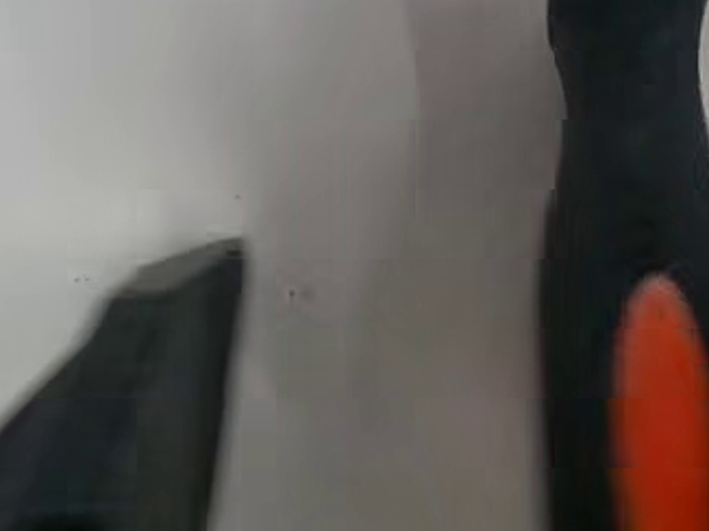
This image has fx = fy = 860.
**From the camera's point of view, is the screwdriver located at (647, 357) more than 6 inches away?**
no

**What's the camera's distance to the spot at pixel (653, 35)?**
3.4 inches

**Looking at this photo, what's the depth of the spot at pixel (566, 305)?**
3.4 inches

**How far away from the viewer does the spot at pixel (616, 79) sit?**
3.5 inches

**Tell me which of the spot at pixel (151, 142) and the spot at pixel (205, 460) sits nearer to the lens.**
the spot at pixel (205, 460)

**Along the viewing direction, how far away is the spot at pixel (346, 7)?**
4.3 inches

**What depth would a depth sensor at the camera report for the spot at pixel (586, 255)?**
3.4 inches

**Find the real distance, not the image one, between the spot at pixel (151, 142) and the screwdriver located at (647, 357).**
2.6 inches

